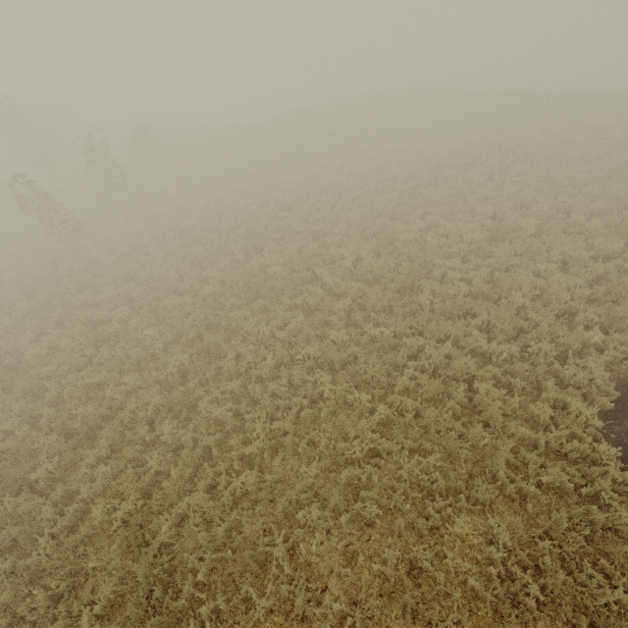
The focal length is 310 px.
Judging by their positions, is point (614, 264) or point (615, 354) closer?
point (615, 354)

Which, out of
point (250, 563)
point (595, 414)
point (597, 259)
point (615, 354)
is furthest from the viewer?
point (597, 259)

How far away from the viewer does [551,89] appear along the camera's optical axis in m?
25.6

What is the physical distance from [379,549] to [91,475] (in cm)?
639

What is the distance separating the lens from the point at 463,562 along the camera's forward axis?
501cm

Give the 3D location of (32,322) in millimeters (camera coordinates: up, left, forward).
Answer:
(-308, 10373, 11586)

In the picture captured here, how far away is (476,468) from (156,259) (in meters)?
13.5

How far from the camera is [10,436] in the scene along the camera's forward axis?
7.86 meters

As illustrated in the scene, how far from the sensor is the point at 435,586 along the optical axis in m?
4.86

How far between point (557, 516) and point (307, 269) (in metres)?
9.30

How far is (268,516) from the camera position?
593 cm

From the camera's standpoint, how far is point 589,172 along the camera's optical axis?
536 inches

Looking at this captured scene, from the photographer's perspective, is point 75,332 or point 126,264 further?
point 126,264

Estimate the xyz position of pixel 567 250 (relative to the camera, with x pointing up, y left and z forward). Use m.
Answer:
(1.91, -7.64, 9.46)

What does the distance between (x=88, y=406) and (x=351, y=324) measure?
7.17 m

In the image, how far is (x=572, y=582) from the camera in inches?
168

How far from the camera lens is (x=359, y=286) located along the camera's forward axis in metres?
10.0

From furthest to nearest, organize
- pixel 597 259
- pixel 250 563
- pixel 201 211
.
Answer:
pixel 201 211 → pixel 597 259 → pixel 250 563

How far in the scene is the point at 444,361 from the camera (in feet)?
25.8

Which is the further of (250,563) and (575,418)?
(575,418)

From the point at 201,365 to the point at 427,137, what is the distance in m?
20.8
